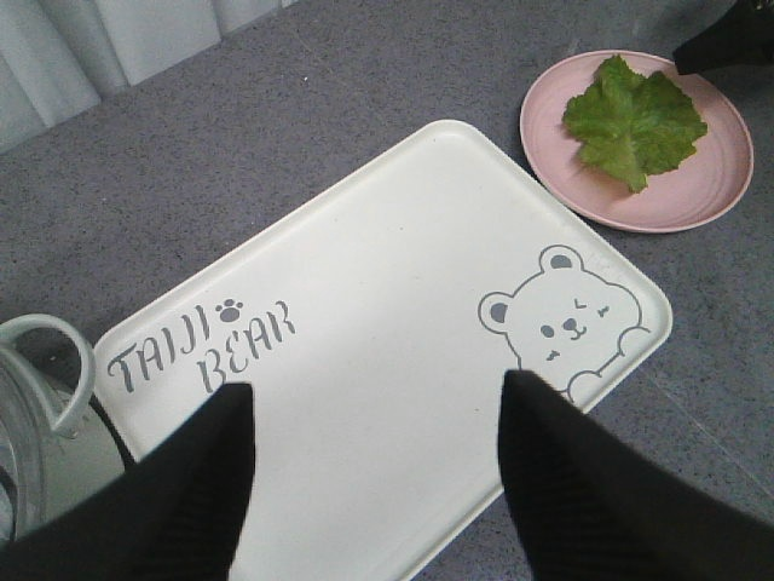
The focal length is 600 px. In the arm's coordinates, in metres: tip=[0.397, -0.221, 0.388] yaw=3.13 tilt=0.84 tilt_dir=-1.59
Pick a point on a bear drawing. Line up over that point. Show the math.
Bear drawing: at (569, 321)
Spot straight below the gripper: (361, 519)
Gap right in the picture ≈ 0.159 m
Gap up in the picture ≈ 0.141 m
Picture right, in the arm's axes = (cos(yaw), sin(yaw)) = (cos(3.13), sin(3.13)) = (-1.000, 0.012)
Picture up, in the arm's axes = (-sin(yaw), cos(yaw)) = (-0.012, -1.000)
Move = gap right · picture right + gap up · picture up = 0.159 · (-1.000, 0.012) + 0.141 · (-0.012, -1.000) = (-0.161, -0.139) m
Target = tip + move = (0.397, -0.221) + (-0.161, -0.139) = (0.236, -0.360) m
Distance to move = √((-0.161)² + (-0.139)²) = 0.213 m
Lined up already (within 0.02 m)? 0.213 ≥ 0.02, so no
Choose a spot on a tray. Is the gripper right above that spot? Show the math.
Tray: at (375, 315)
Spot straight below the gripper: (361, 519)
Gap right in the picture ≈ 0.009 m
Gap up in the picture ≈ 0.145 m
Picture right, in the arm's axes = (cos(yaw), sin(yaw)) = (cos(3.13), sin(3.13)) = (-1.000, 0.012)
Picture up, in the arm's axes = (-sin(yaw), cos(yaw)) = (-0.012, -1.000)
Move = gap right · picture right + gap up · picture up = 0.009 · (-1.000, 0.012) + 0.145 · (-0.012, -1.000) = (-0.011, -0.145) m
Target = tip + move = (0.397, -0.221) + (-0.011, -0.145) = (0.386, -0.366) m
Distance to move = √((-0.011)² + (-0.145)²) = 0.145 m
Lined up (within 0.02 m)? 0.145 ≥ 0.02, so no
